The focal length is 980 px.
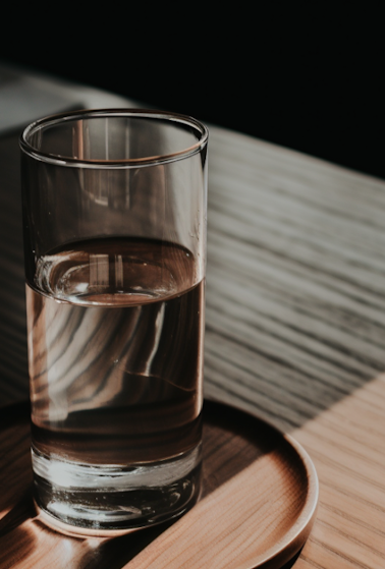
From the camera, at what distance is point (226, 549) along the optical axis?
1.39ft

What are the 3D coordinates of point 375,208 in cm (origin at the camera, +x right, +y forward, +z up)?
(16, 84, 7)

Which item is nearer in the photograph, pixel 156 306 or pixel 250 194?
pixel 156 306

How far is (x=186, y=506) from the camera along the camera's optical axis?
1.49 ft

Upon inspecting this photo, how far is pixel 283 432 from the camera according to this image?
20.3 inches

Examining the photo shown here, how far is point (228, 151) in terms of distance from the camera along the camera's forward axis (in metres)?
0.97

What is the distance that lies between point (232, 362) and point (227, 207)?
0.26 meters

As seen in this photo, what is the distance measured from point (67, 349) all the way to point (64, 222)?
0.06m

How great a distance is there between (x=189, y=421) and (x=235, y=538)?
0.18 ft

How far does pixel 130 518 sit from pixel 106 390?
6 cm

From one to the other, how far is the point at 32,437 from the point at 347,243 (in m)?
0.39

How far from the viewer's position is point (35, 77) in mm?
1157

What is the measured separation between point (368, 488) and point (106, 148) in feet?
0.69

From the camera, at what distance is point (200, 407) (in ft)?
1.48

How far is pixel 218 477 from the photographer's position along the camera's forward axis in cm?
48

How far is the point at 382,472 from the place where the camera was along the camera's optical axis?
0.49m

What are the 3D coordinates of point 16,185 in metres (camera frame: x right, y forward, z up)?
(-0.16, 0.88, 0.09)

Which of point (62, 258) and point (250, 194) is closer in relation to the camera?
point (62, 258)

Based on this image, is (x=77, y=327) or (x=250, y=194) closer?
(x=77, y=327)

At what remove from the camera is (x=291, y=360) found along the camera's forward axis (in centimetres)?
61

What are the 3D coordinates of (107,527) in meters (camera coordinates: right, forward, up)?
(-0.04, 0.43, -0.11)
